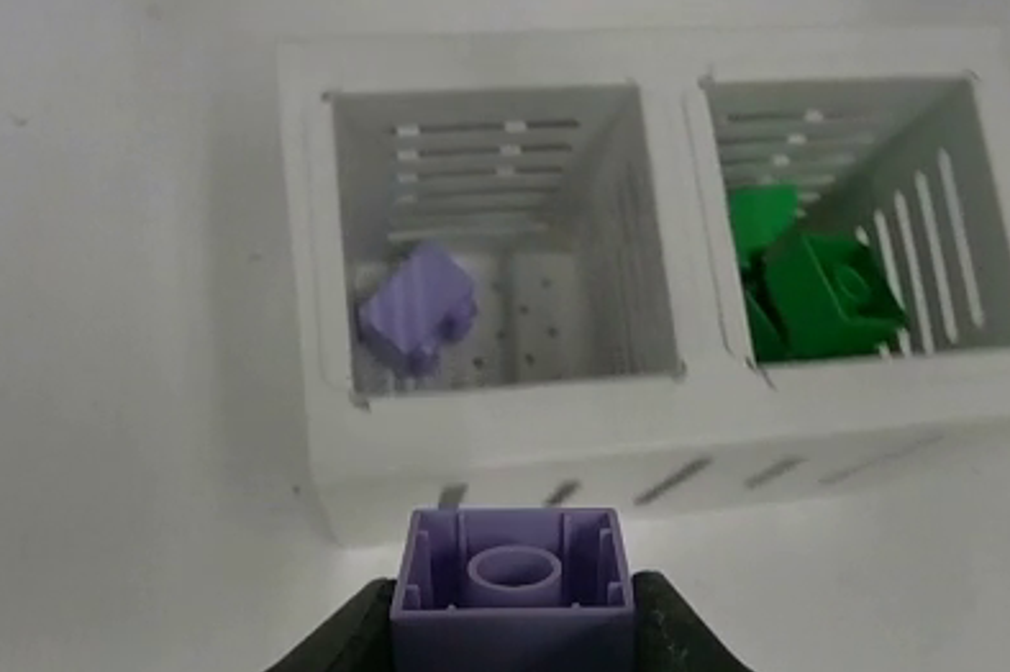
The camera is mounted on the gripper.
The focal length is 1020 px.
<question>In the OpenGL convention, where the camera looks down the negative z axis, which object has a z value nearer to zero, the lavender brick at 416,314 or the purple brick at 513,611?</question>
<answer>the purple brick</answer>
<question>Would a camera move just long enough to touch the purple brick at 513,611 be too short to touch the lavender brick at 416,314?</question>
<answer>yes</answer>
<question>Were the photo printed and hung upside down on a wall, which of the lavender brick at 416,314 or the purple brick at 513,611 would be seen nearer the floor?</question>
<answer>the lavender brick</answer>
